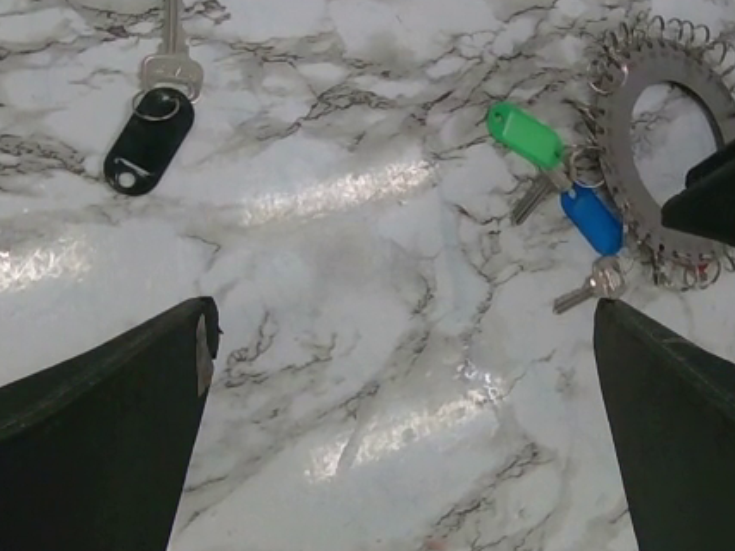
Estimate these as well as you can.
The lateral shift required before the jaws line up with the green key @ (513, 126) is 5.0 cm to the right.
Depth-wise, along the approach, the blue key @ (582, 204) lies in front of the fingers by 16.9 cm.
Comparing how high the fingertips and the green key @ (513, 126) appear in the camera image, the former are lower.
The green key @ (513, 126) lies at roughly 35.7 cm from the camera.
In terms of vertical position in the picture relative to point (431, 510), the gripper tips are further up.
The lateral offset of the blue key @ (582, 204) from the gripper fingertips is 9.0 cm to the right.
